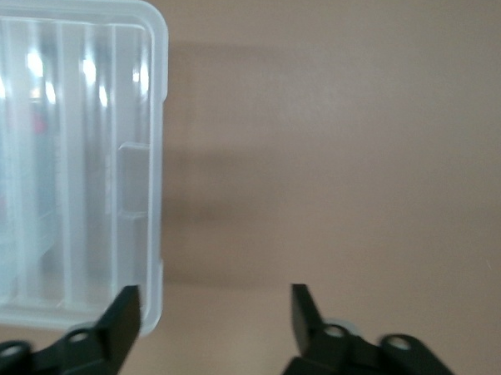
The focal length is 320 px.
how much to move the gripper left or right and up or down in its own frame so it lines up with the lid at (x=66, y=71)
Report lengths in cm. 23.2 centimetres to the left, 17.9 centimetres up.
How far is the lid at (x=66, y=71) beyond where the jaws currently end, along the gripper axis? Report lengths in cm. 32.4 centimetres.
